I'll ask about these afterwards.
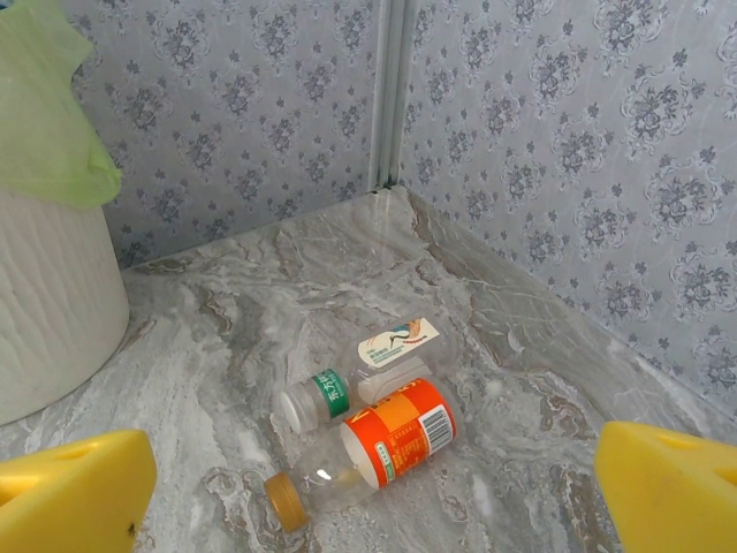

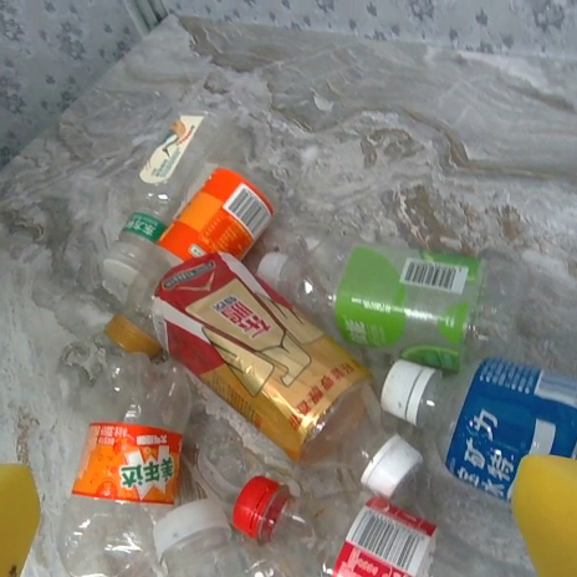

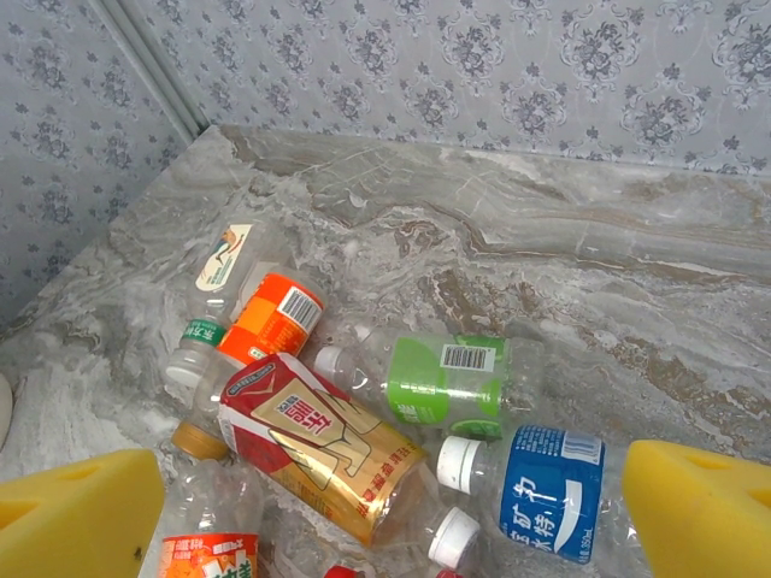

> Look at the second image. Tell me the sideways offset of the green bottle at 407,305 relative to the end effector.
7.4 cm to the right
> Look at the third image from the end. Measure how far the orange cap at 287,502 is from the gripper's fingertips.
25.5 cm
